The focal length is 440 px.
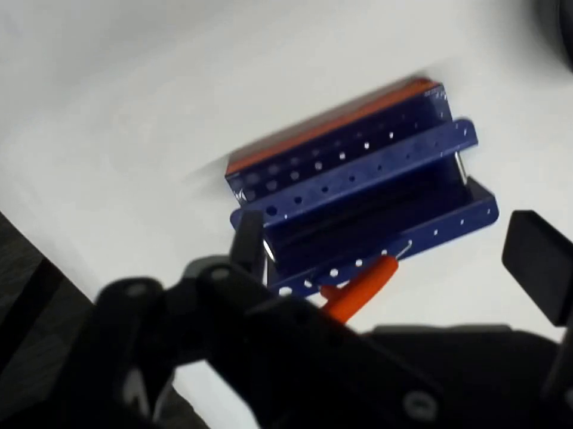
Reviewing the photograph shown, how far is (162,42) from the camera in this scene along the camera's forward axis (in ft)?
1.159

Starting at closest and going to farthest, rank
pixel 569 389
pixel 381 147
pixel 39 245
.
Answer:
pixel 569 389 < pixel 381 147 < pixel 39 245

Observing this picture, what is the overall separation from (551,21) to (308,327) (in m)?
0.354

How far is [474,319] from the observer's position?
436 millimetres

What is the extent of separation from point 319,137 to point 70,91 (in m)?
0.206

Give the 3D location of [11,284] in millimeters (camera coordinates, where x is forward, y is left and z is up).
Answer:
(1376, 830, -212)

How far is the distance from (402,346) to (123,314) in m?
0.061

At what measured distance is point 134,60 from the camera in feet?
1.176

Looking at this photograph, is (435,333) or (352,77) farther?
(352,77)

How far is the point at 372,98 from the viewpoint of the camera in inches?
14.30

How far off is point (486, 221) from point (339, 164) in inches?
4.94

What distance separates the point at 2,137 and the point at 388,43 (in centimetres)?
32.9

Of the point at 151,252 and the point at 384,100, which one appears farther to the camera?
the point at 151,252

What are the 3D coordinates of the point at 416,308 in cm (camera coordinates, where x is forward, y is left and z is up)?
(43.2, -13.0, -9.5)

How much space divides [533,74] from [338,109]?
16.4 centimetres

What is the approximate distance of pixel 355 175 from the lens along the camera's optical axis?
333mm

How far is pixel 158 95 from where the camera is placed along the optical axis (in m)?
0.367

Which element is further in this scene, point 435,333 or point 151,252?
point 151,252

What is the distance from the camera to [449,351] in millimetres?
89

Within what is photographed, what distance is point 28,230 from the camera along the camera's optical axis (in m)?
0.411

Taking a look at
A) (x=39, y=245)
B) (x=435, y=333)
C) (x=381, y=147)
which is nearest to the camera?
(x=435, y=333)

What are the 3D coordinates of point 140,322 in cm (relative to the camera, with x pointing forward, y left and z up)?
(9.6, 3.1, -2.3)

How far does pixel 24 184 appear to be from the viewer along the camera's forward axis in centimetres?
39.6
